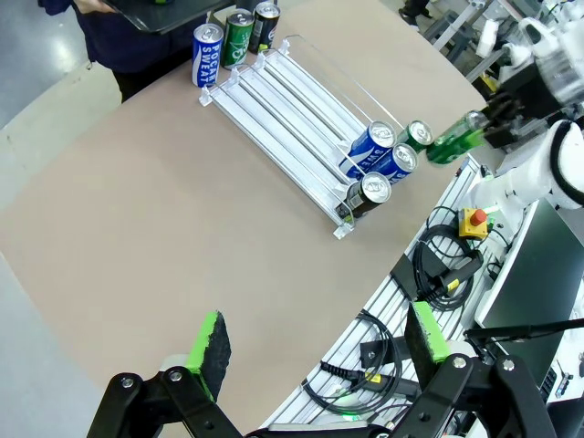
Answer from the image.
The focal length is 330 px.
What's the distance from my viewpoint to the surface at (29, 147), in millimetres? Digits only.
1274
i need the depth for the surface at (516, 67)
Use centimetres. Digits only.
32.2
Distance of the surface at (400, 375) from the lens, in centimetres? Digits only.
66.7
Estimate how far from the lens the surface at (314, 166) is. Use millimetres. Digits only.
617
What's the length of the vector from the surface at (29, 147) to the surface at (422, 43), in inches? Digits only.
70.4
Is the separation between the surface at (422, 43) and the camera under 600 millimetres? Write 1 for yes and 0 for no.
0
